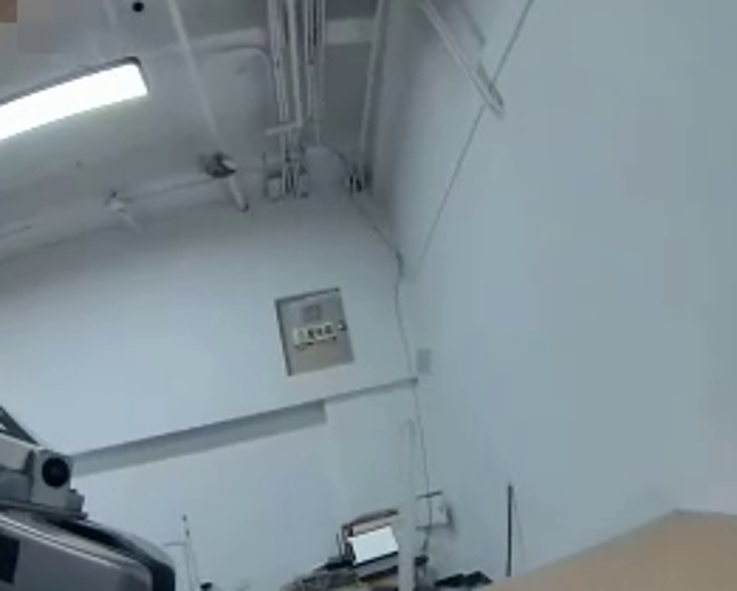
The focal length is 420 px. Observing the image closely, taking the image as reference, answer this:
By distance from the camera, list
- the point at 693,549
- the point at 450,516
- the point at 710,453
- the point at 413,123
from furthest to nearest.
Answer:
1. the point at 450,516
2. the point at 413,123
3. the point at 710,453
4. the point at 693,549

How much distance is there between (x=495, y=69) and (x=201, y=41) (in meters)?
1.546

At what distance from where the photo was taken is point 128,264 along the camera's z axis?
293.7 cm

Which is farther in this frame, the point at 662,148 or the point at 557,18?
the point at 557,18

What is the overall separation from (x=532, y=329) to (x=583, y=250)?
401 mm

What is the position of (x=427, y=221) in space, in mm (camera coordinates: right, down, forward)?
(307, -390, 2256)

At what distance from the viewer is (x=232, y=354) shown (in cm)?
276.1

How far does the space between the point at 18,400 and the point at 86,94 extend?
223.9 cm

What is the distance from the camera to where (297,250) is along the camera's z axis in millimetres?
3035

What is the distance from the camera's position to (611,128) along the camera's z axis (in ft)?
2.864

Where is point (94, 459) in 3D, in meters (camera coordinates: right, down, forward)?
(-1.909, 1.039, 2.530)

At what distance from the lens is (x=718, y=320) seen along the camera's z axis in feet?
2.113

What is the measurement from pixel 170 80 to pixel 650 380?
265.1cm

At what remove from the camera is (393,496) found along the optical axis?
8.294ft

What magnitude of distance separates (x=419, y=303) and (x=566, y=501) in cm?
159.8

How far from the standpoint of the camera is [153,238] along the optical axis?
301.0 centimetres

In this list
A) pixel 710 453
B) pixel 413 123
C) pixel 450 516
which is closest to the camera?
pixel 710 453

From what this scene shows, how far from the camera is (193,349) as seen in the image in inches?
108.68

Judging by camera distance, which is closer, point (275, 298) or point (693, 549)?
point (693, 549)

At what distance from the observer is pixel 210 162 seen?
2473 mm

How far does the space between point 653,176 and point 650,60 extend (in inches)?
9.17

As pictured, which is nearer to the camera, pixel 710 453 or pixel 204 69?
pixel 710 453

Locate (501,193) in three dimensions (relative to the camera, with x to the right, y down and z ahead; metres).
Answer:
(0.449, -0.359, 1.444)
